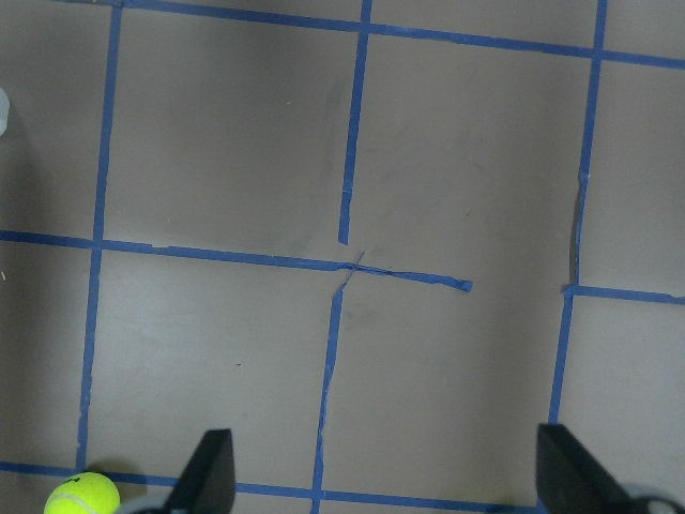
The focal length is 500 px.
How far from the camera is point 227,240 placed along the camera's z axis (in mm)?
494

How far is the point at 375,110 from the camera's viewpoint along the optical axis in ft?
1.61

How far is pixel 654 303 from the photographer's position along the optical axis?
50.8cm

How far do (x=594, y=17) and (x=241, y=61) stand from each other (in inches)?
13.93

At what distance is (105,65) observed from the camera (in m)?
0.48

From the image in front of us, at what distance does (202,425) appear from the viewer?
1.647 ft

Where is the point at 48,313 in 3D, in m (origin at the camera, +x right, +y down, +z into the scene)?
(-0.294, 0.054, 0.493)

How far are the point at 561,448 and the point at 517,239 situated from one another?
39.7cm

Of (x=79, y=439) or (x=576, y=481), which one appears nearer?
(x=576, y=481)

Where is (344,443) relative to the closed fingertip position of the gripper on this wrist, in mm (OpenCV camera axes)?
(-12, 130, 346)

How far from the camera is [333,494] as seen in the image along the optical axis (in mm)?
508

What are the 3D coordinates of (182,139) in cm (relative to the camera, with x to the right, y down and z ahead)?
(-15.9, -11.7, 48.9)

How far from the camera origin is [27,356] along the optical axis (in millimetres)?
495

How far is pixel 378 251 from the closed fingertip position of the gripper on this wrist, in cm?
34.5

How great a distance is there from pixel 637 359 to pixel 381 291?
27.3cm

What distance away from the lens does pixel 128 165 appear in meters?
0.49

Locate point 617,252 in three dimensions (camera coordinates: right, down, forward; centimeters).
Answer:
(27.8, -0.7, 50.5)

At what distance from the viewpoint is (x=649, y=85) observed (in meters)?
0.50

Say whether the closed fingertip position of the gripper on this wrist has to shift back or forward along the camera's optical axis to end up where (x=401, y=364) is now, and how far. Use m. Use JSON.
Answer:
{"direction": "forward", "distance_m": 0.344}

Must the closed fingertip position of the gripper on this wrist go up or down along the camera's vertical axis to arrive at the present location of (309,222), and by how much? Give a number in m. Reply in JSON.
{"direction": "up", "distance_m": 0.094}

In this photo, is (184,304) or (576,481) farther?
(184,304)

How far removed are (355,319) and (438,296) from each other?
0.284 ft

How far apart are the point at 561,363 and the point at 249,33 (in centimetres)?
45.4

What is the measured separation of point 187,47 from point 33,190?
206mm
